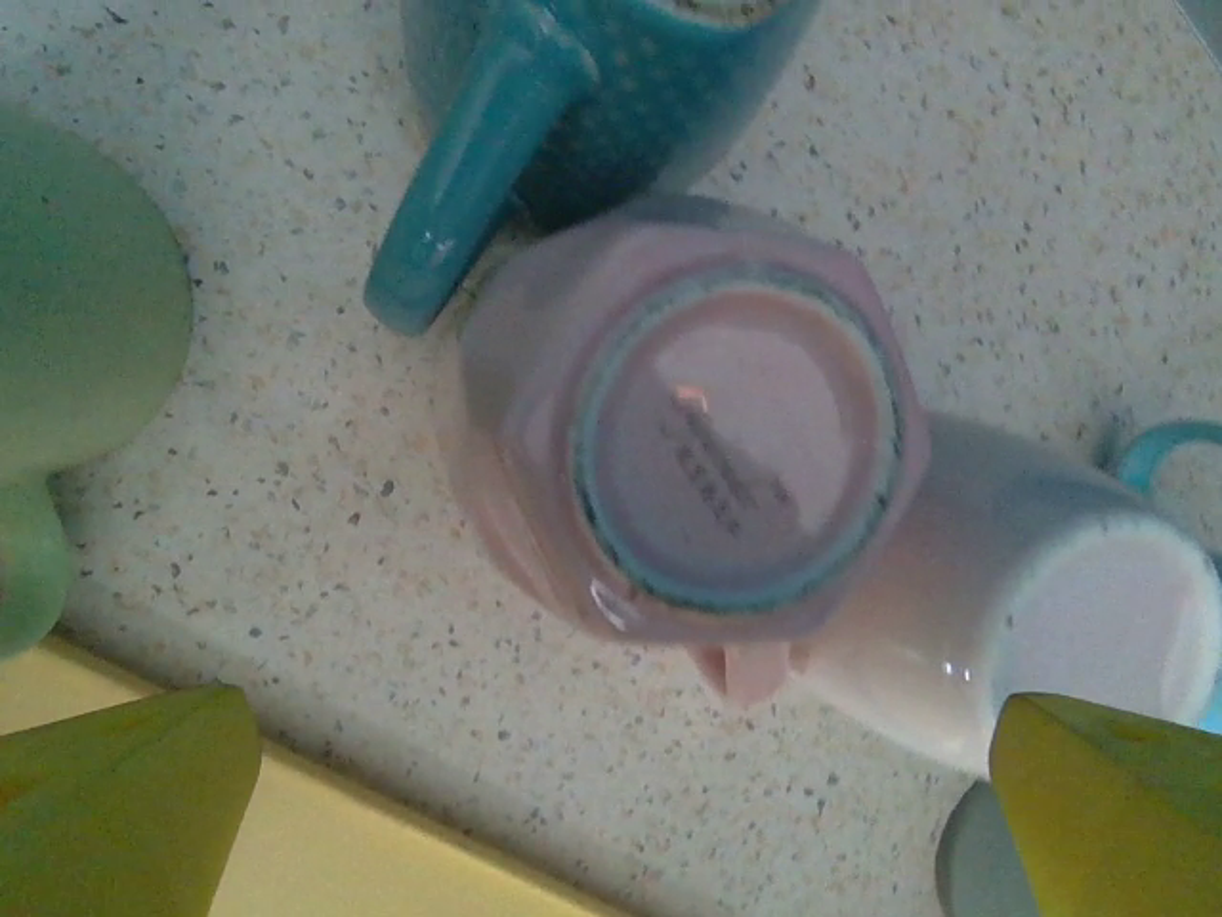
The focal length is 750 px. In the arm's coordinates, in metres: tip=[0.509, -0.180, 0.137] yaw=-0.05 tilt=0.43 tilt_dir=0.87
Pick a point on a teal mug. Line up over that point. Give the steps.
Teal mug: at (573, 96)
Where the gripper would land: (508, 525)
Error right in the picture ≈ 0.002 m
Error up in the picture ≈ 0.086 m
Picture right, in the arm's axes = (cos(yaw), sin(yaw)) = (cos(-0.05), sin(-0.05)) = (0.999, -0.050)
Picture up, in the arm's axes = (-sin(yaw), cos(yaw)) = (0.050, 0.999)
Move = error right · picture right + error up · picture up = 0.002 · (0.999, -0.050) + 0.086 · (0.050, 0.999) = (0.006, 0.086) m
Target = tip + move = (0.509, -0.180) + (0.006, 0.086) = (0.515, -0.094) m
Length of the move = √(0.006² + 0.086²) = 0.086 m
Lined up before moving (within 0.02 m)? 0.086 ≥ 0.02, so no
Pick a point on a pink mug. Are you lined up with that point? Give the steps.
Pink mug: at (736, 430)
Where the gripper would land: (508, 525)
Error right in the picture ≈ 0.017 m
Error up in the picture ≈ 0.037 m
Picture right, in the arm's axes = (cos(yaw), sin(yaw)) = (cos(-0.05), sin(-0.05)) = (0.999, -0.050)
Picture up, in the arm's axes = (-sin(yaw), cos(yaw)) = (0.050, 0.999)
Move = error right · picture right + error up · picture up = 0.017 · (0.999, -0.050) + 0.037 · (0.050, 0.999) = (0.019, 0.036) m
Target = tip + move = (0.509, -0.180) + (0.019, 0.036) = (0.528, -0.144) m
Length of the move = √(0.019² + 0.036²) = 0.041 m
Lined up (within 0.02 m)? 0.041 ≥ 0.02, so no
